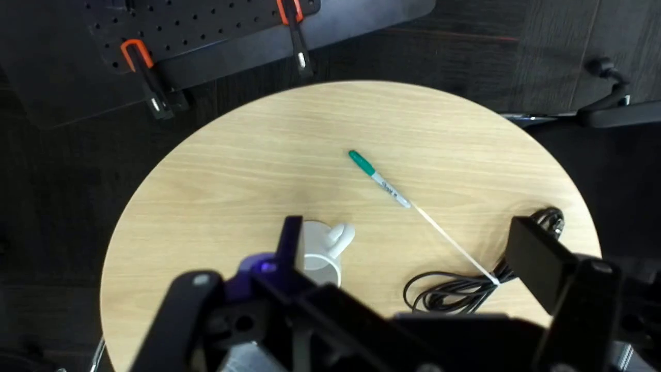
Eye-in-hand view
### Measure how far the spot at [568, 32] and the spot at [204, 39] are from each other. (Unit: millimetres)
1332 millimetres

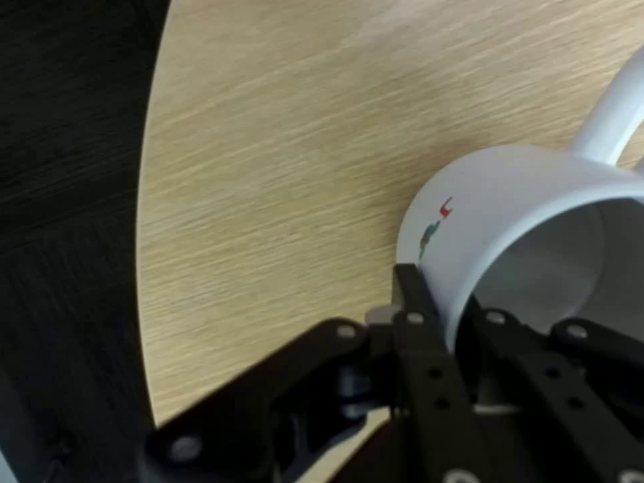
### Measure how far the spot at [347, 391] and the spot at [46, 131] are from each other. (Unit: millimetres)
1114 millimetres

